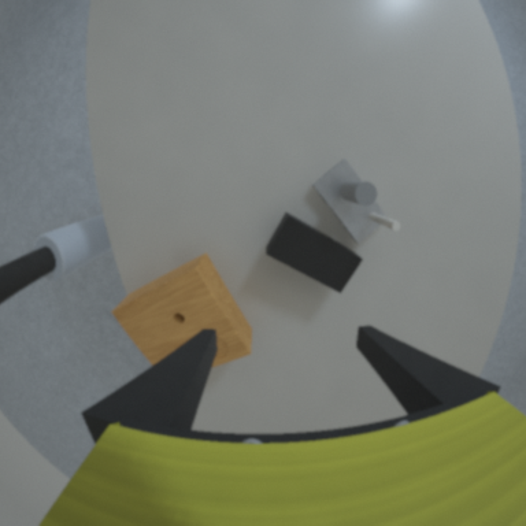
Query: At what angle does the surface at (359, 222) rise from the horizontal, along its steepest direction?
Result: 0 deg.
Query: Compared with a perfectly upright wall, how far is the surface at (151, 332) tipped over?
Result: 90 deg.
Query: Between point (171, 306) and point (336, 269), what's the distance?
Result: 221 mm.
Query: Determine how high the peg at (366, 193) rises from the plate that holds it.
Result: 56 mm.
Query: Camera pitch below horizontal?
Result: 71 deg.
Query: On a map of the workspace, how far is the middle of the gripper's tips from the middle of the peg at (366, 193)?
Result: 125 mm.
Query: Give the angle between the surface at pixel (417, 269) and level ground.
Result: 0 deg.
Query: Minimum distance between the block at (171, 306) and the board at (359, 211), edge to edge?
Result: 173 mm.
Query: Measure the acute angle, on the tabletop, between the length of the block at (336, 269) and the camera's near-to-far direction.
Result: 60 deg.
